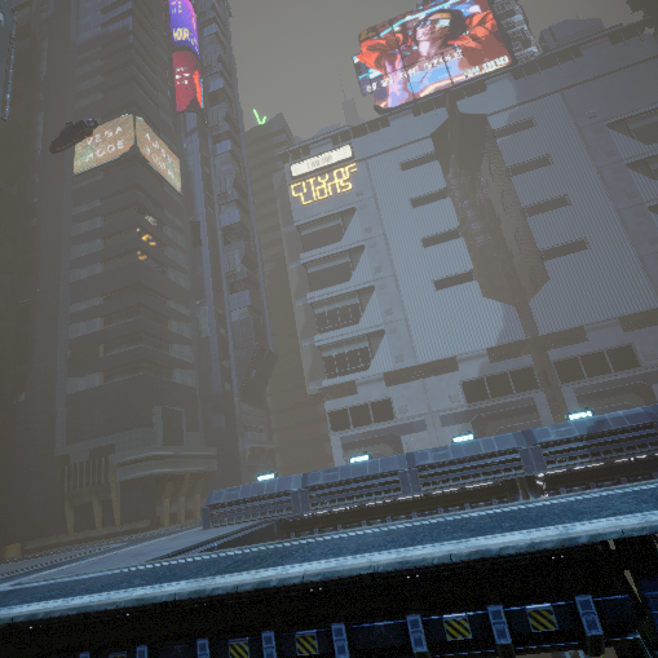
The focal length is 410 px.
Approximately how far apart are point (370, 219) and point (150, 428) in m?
36.8

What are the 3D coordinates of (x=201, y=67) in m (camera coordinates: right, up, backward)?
(-19.48, 39.76, -63.83)

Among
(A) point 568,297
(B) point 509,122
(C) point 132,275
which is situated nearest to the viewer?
(C) point 132,275

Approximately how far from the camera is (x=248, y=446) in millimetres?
45670

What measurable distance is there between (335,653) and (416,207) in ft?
173

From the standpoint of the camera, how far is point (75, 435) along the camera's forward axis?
38.4 m

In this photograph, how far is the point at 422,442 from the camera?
4559 centimetres

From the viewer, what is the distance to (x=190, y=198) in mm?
54866

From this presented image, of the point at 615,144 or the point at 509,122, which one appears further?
the point at 509,122

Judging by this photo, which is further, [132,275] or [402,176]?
[402,176]

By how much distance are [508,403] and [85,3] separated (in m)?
76.4

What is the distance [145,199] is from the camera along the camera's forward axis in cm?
4597

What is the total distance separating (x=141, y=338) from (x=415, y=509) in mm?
30704

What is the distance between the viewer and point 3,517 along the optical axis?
3421 cm

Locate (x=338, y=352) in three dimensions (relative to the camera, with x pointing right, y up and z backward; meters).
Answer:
(1.16, -2.95, -52.08)

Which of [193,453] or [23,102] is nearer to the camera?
[193,453]

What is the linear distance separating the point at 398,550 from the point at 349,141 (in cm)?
6095

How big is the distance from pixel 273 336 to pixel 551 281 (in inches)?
1355

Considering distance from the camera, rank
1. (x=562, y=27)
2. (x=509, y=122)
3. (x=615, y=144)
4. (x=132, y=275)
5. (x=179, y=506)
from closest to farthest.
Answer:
(x=179, y=506) < (x=132, y=275) < (x=615, y=144) < (x=509, y=122) < (x=562, y=27)

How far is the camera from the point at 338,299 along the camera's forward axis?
178ft

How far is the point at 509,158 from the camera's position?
5222 centimetres

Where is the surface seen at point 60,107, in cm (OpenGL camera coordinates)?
(-3234, 2658, -5053)

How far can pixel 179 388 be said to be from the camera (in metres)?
42.8
